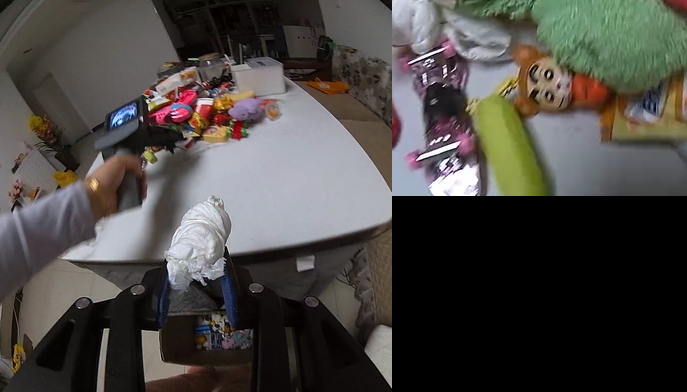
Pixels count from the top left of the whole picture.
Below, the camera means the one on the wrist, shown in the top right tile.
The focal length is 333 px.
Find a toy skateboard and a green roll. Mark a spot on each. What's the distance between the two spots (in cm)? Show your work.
Toy skateboard: at (449, 134), depth: about 14.1 cm
Green roll: at (516, 155), depth: about 13.1 cm
Difference in the image plane: about 3.3 cm
Depth difference = 14.1 - 13.1 = 1.0 cm
Distance = sqrt(difference in the image plane^2 + depth difference^2) = sqrt(3.3^2 + 1.0^2) = 3.4 cm
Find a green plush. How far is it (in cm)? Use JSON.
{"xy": [611, 26], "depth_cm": 10.3}
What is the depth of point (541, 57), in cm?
13.5
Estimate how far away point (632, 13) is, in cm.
9.8
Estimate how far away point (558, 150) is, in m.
0.147
